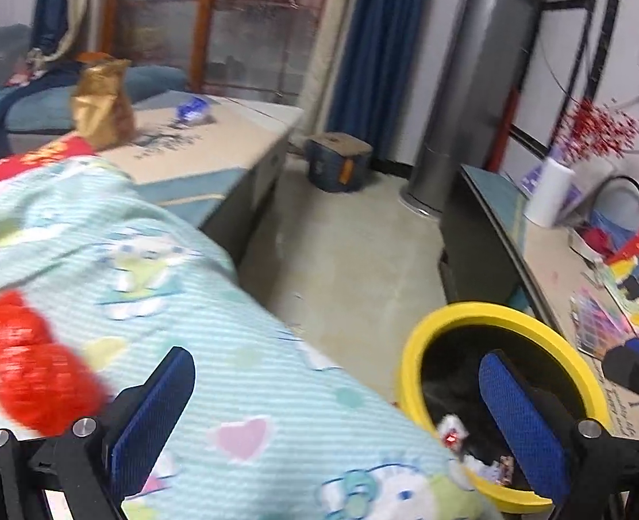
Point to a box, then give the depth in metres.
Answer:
[338,160], 1.686 metres

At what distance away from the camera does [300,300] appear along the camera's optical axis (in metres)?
1.130

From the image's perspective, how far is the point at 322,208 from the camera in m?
1.648

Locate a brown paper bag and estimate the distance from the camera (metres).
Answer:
[102,105], 0.751 metres

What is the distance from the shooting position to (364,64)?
5.514ft

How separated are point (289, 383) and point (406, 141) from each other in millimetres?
2044

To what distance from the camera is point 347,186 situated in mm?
1789

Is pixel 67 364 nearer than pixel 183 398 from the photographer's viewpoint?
No

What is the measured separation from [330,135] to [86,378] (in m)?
1.828

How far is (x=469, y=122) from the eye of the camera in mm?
1524

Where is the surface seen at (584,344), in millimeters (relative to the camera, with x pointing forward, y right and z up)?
(473, 457, -150)

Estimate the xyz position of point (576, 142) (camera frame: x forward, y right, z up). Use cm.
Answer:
(78.3, 73.9, 33.9)

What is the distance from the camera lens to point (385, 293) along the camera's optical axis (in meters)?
1.230

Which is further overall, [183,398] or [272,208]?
[272,208]

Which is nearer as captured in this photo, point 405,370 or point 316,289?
point 405,370

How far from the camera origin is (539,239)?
0.814m

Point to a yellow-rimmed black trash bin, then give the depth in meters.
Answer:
(499,315), 0.406 meters

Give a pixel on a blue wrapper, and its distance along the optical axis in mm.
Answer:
(194, 108), 1081 mm

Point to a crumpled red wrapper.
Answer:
(33, 373)

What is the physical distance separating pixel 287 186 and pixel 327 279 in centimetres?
71.2

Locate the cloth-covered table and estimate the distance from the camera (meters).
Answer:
(249, 338), 0.244 meters

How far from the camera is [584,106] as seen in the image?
76.2 cm

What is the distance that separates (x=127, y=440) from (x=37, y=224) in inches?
13.75
